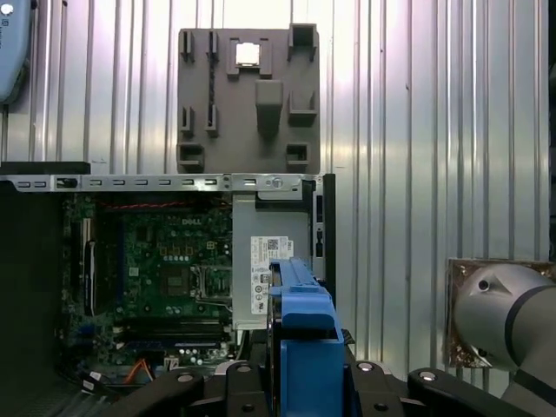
**From where the camera sits, does pixel (36, 73) lie nearer than pixel (277, 334)? Write 1 for yes and 0 for no.**
0

**From where the camera sits, does pixel (100, 274) lie nearer than pixel (248, 45)? Write 1 for yes and 0 for no.**
1

**From where the camera sits, does pixel (354, 235) lie nearer than pixel (388, 375)? Write 1 for yes and 0 for no.**
0

**I need the actual distance from pixel (359, 201) to pixel (388, 375), not the on-screen one.**
Straight line: 40.8 centimetres.

**the depth at pixel (359, 201)?**
About 51.2 centimetres from the camera.

**Can you measure pixel (100, 274) to pixel (36, 73)?**
Somewhere around 32.7 centimetres.

